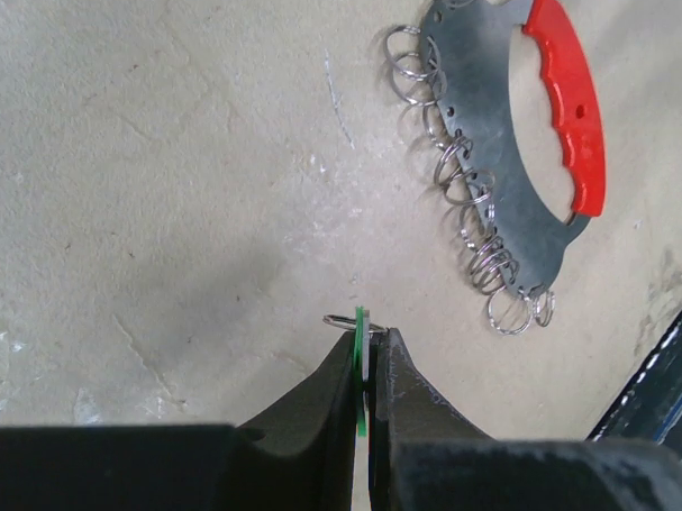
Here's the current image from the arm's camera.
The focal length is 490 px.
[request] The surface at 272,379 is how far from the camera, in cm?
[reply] 19.9
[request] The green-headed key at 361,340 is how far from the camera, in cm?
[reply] 12.7
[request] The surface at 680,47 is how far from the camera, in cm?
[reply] 25.4
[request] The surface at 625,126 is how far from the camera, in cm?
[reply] 25.0
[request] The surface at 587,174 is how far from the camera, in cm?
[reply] 23.9
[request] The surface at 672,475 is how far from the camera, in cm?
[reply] 2.9
